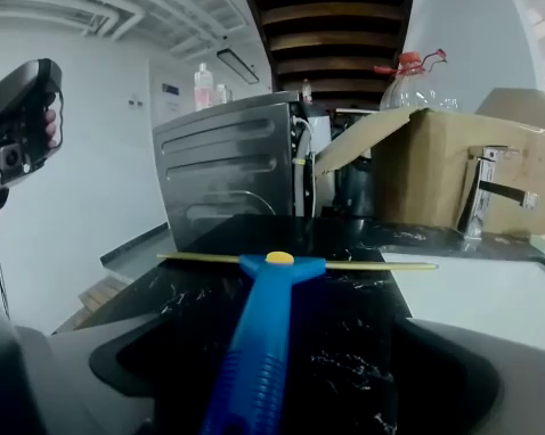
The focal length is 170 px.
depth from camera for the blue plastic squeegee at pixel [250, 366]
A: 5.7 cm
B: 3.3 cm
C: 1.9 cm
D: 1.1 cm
A
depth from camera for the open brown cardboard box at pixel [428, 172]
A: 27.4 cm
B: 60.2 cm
A
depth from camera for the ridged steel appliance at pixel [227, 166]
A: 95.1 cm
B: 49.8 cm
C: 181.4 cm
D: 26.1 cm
B
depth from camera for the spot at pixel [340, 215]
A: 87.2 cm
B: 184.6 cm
A
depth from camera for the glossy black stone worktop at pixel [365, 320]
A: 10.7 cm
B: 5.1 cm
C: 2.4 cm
A
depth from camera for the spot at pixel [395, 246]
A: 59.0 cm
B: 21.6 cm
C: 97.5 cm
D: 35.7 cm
B
